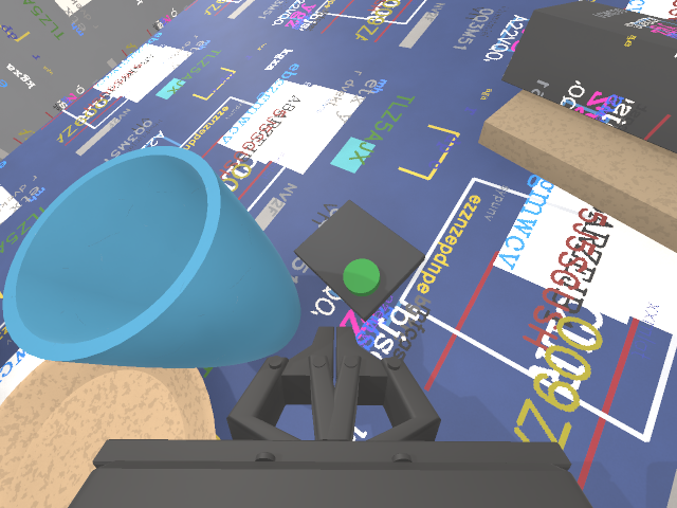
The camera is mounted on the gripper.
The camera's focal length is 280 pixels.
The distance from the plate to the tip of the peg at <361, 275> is 0.7 cm.
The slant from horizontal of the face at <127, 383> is 0°.
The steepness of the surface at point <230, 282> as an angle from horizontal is 89°.
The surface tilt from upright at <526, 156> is 0°.
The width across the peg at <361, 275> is 2.2 cm.
